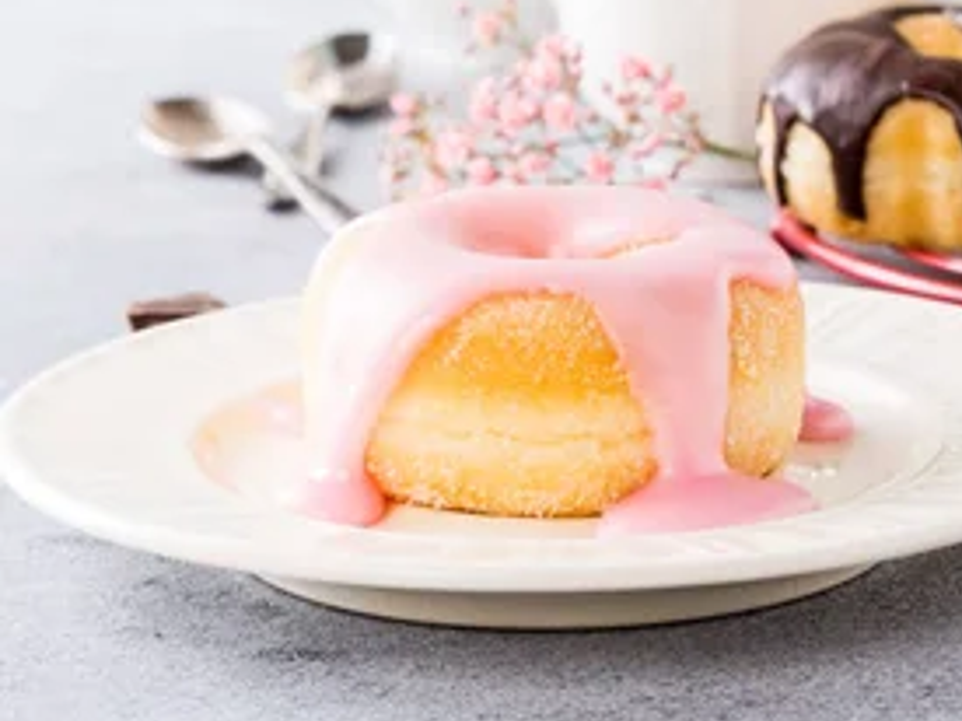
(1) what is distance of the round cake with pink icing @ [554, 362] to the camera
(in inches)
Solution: about 39.3 inches
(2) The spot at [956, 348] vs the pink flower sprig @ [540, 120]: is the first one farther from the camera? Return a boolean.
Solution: false
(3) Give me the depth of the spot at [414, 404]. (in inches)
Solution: about 39.5 inches
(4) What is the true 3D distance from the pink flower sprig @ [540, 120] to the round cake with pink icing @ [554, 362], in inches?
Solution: about 10.9 inches
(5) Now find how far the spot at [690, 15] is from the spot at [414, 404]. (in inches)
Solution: about 11.9 inches
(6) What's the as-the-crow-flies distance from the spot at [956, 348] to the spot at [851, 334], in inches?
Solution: about 1.1 inches
